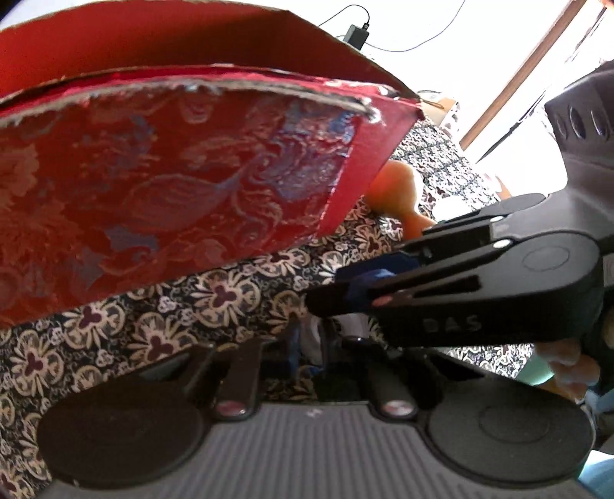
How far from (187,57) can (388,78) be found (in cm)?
18.4

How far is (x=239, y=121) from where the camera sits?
0.089 m

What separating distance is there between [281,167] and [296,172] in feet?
0.036

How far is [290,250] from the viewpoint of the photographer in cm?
20.8

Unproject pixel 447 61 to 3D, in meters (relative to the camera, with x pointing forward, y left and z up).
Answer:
(0.808, -0.495, 0.731)

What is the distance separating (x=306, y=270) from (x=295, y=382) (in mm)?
81

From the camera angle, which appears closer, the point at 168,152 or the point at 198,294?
the point at 168,152

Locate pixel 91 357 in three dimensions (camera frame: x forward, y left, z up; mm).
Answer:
(113, 124, -56)

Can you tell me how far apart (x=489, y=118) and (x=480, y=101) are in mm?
149

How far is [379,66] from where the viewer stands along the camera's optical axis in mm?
152

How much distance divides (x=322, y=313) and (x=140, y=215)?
105 millimetres

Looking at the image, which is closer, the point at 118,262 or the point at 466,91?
the point at 118,262

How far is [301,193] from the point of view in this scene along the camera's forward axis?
154 mm

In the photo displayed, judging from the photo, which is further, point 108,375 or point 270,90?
point 108,375

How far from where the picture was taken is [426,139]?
0.455 meters

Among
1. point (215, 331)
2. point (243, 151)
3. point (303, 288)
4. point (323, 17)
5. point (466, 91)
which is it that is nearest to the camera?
point (243, 151)

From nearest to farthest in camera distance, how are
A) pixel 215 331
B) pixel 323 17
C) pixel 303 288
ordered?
pixel 215 331, pixel 303 288, pixel 323 17

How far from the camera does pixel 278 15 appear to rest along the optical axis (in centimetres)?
19.9

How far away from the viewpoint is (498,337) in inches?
2.87

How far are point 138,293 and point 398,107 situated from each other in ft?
0.589

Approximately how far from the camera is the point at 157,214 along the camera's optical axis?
0.107 m

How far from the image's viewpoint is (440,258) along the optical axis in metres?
0.146

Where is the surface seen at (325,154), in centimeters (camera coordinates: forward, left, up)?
(13.3, -0.4, 4.9)
